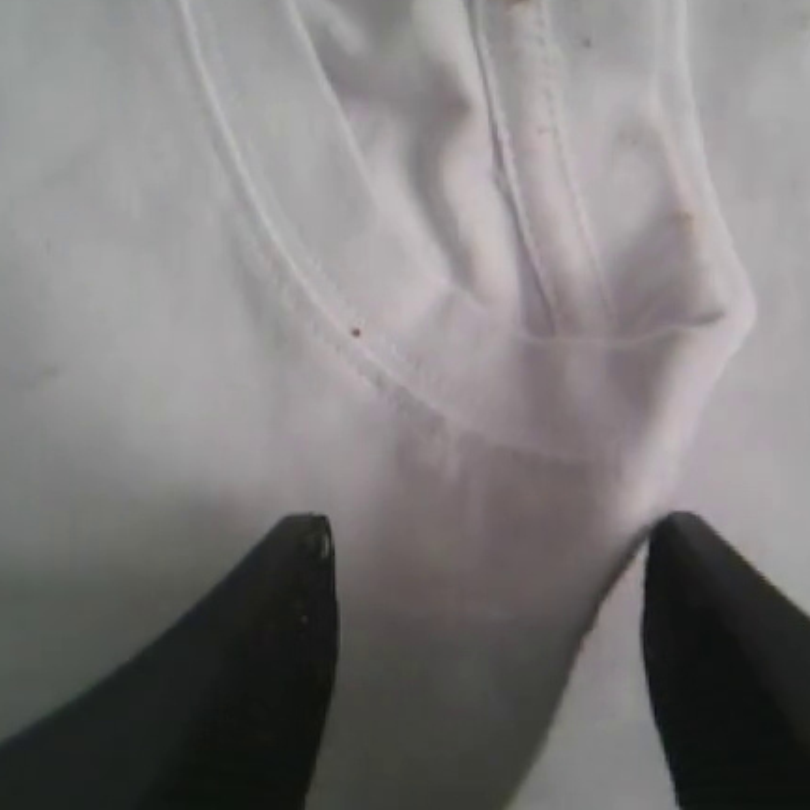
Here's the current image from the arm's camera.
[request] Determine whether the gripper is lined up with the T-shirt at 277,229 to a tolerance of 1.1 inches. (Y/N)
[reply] N
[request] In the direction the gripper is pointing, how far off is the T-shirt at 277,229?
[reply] 3.4 centimeters
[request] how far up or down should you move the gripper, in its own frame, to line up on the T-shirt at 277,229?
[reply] up by 3.9 centimeters
